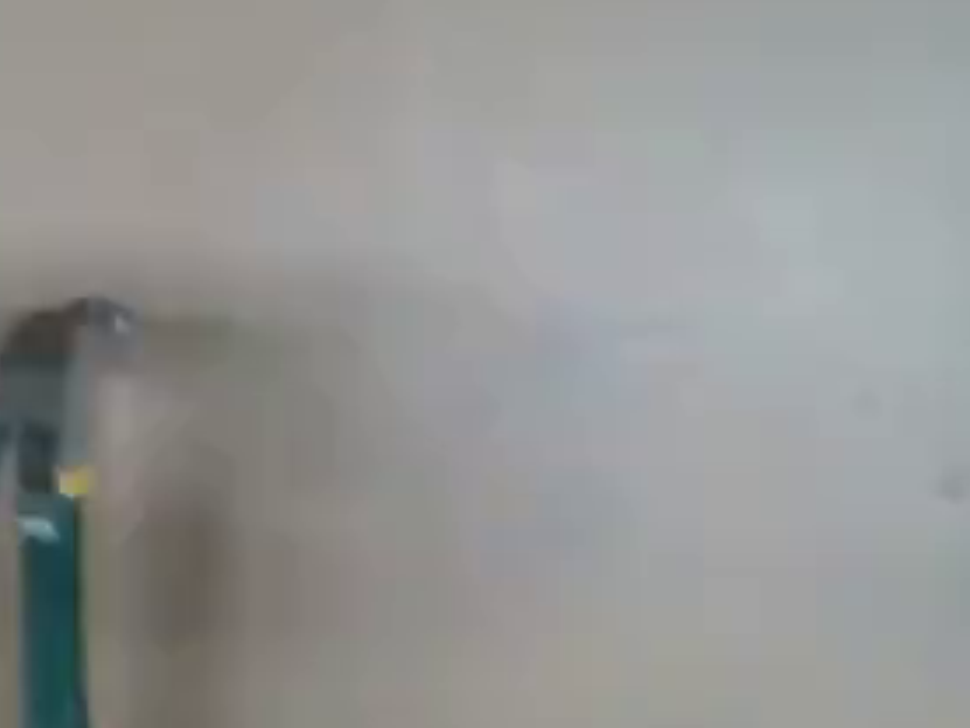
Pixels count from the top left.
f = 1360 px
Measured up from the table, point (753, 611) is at 0.0 centimeters.
